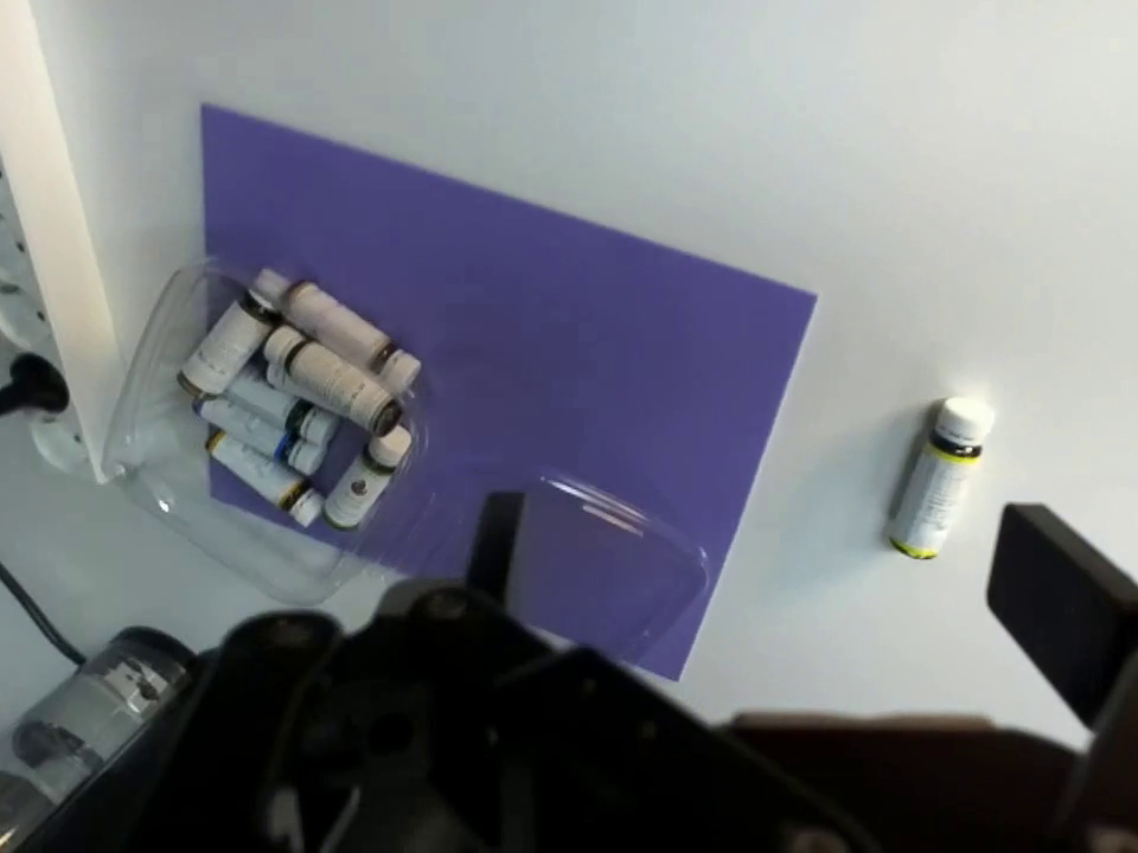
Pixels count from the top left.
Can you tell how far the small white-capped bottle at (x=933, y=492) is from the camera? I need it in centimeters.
40.2 centimeters
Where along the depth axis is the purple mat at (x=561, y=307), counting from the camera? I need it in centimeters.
44.2 centimeters
